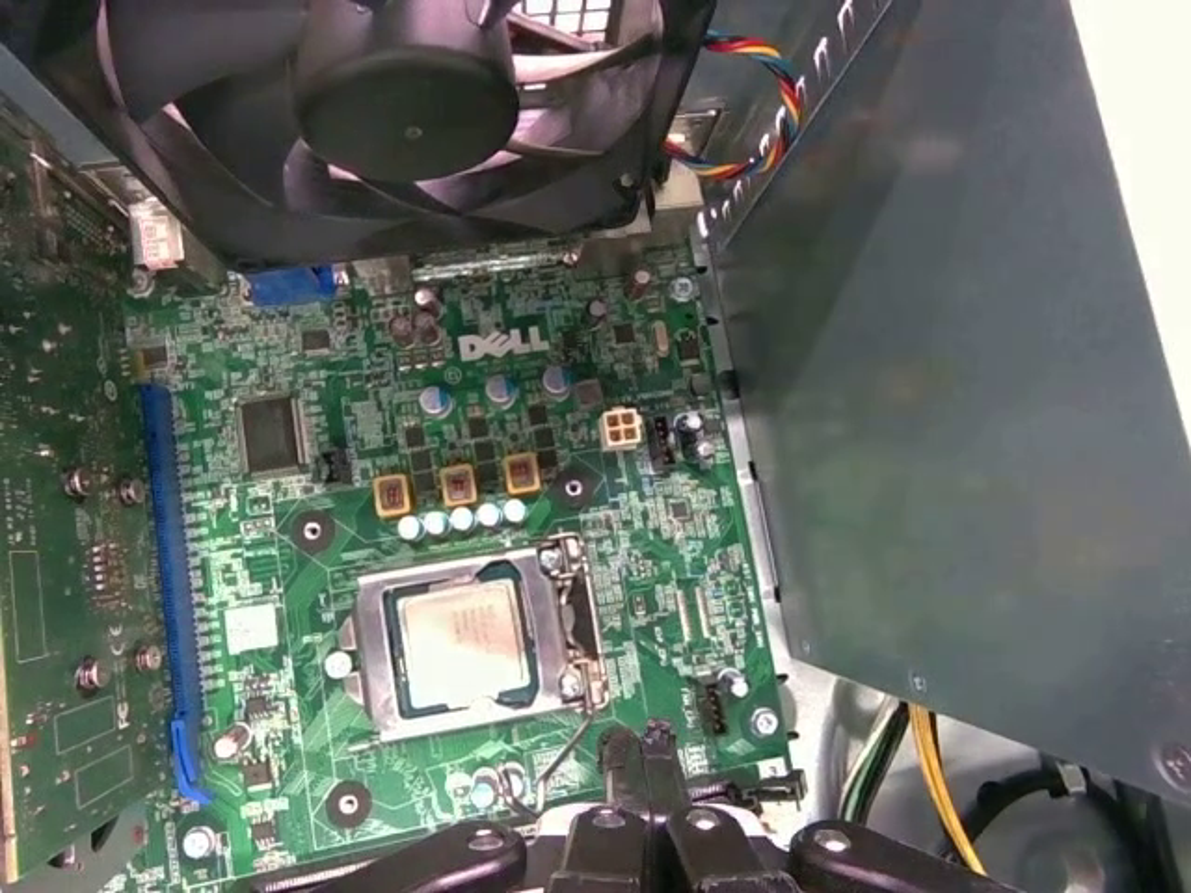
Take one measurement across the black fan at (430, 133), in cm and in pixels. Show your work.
Actual size ≈ 9.4 cm
Endpoints: (103, 133), (663, 133)
Apparent size = 663 - 103 = 560 px
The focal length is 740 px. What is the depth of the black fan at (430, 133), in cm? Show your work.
Distance from the camera = focal length * actual size / apparent size = 740 * 9.4 / 560 = 12.4 cm
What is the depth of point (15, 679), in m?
0.132
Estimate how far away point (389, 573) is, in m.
0.207
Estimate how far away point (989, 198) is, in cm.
11.1
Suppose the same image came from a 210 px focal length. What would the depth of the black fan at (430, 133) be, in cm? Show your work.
Distance from the camera = focal length * actual size / apparent size = 210 * 9.4 / 560 = 3.5 cm
